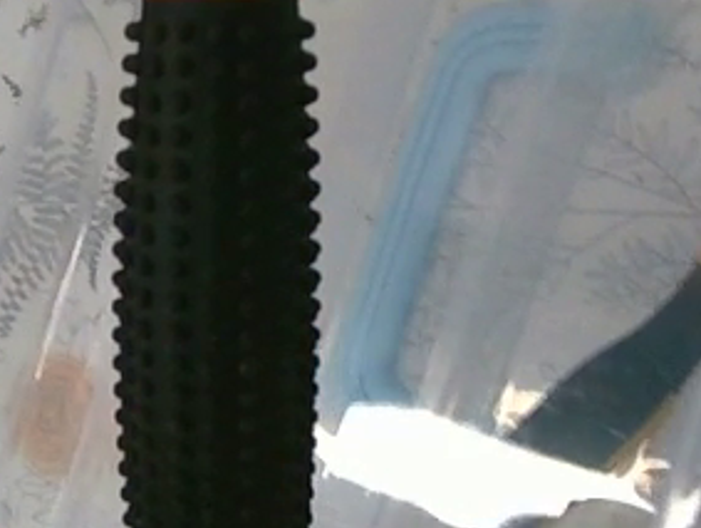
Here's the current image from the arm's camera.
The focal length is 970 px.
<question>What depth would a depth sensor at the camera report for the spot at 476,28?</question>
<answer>About 272 mm from the camera.</answer>
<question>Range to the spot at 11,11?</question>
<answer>Somewhere near 356 mm.</answer>
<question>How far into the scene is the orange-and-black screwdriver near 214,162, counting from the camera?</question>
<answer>Somewhere near 60 mm.</answer>
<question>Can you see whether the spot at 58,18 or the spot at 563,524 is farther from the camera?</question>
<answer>I'd go with the spot at 58,18.</answer>
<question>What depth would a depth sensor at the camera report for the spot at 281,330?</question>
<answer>Close to 65 mm.</answer>
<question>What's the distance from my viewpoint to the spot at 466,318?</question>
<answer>The spot at 466,318 sits about 263 mm away.</answer>
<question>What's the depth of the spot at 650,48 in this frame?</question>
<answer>It's 252 mm away.</answer>
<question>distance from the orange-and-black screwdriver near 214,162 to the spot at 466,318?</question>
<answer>Just about 207 mm.</answer>
